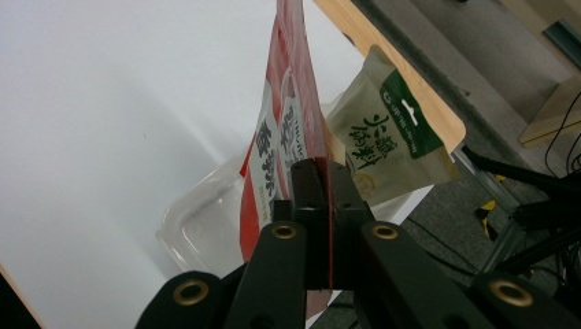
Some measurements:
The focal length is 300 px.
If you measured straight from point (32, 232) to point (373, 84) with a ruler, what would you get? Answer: 349 mm
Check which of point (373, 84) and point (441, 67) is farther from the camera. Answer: Point (441, 67)
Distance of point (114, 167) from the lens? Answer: 315 mm
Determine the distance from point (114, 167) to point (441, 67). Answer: 1477 mm
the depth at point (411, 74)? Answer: 504 mm
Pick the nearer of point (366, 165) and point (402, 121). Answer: Point (402, 121)
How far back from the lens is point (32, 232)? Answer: 277 mm
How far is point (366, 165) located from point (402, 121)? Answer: 66 mm
